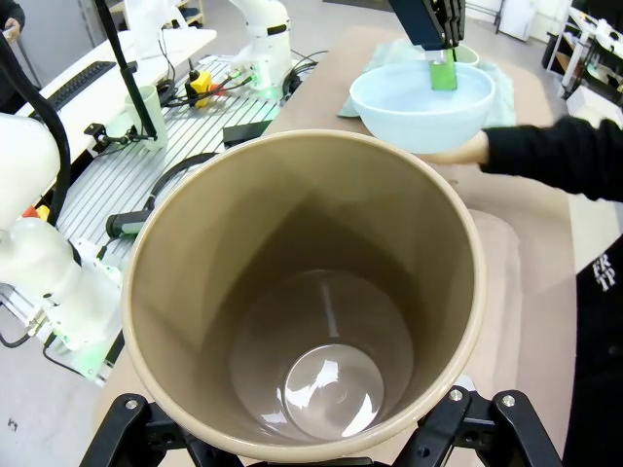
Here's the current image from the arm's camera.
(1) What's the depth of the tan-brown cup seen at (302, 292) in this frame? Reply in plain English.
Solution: The z-distance from the camera to the tan-brown cup seen at (302, 292) is 15.4 cm.
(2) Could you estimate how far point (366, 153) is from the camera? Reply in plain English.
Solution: Point (366, 153) is at a depth of 10.8 cm.
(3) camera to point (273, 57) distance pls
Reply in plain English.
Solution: From the viewpoint of this photo, point (273, 57) is 88.3 cm away.
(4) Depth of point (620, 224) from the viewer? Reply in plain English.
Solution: The camera sees point (620, 224) at a depth of 157.2 cm.
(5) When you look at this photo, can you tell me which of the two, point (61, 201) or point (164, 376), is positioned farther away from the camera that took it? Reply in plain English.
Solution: Of point (61, 201) and point (164, 376), the one with the larger depth is point (61, 201).
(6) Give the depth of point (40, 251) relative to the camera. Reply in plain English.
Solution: The camera sees point (40, 251) at a depth of 38.7 cm.
